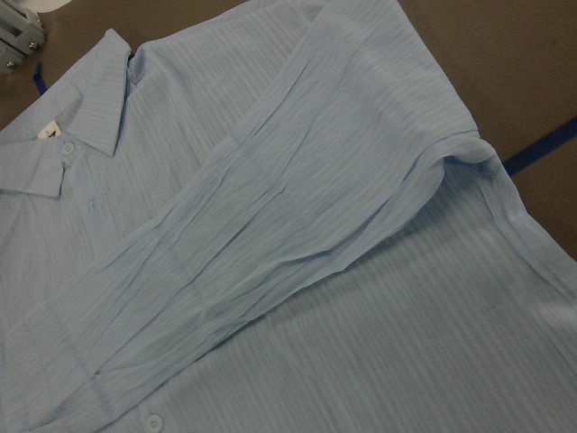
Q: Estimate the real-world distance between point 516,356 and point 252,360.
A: 15.9 cm
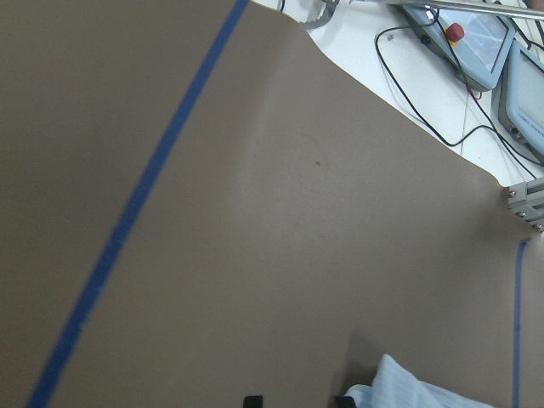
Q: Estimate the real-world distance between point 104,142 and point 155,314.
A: 12.2 cm
